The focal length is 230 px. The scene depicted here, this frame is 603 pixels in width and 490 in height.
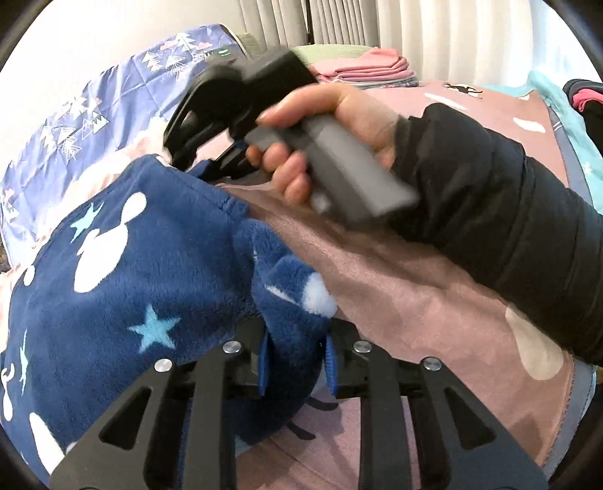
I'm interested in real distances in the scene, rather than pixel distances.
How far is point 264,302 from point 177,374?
4.4 cm

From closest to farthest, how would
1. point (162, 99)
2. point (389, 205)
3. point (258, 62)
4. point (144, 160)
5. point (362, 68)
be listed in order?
point (389, 205), point (258, 62), point (144, 160), point (362, 68), point (162, 99)

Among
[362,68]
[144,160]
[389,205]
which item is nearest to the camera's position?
[389,205]

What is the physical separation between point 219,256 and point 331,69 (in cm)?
42.5

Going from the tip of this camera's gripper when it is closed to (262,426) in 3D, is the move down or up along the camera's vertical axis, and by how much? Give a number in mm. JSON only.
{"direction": "down", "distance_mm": 46}

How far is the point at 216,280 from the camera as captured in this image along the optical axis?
0.113m

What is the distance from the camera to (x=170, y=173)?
0.156 m

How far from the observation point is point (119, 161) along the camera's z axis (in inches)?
17.27

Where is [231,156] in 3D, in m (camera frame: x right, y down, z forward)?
(-0.069, -0.091, 0.217)

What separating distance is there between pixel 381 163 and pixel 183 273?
0.121 meters

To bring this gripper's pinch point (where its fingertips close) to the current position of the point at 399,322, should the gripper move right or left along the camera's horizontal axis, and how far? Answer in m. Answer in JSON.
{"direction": "right", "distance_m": 0.054}

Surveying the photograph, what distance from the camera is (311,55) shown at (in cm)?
77.9

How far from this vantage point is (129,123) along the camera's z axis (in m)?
0.668

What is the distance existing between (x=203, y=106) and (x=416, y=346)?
209mm

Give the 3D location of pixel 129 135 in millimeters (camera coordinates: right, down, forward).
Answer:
(-697, -455, 680)

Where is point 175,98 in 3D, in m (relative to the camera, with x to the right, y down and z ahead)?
(-0.541, -0.642, 0.752)

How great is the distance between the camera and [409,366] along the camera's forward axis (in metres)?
0.067

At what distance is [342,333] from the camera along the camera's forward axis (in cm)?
8.5

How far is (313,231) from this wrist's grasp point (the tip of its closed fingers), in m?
0.054

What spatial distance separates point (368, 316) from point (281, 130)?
12.8 centimetres

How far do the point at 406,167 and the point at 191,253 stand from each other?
12.6 centimetres

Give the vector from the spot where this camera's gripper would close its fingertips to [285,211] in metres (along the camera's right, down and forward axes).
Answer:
(-0.011, -0.061, 0.046)

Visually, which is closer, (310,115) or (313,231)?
(310,115)

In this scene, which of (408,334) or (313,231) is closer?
(408,334)

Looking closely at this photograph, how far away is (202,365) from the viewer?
0.204ft

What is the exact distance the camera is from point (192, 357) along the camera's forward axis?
0.091 meters

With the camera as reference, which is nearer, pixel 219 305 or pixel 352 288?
pixel 219 305
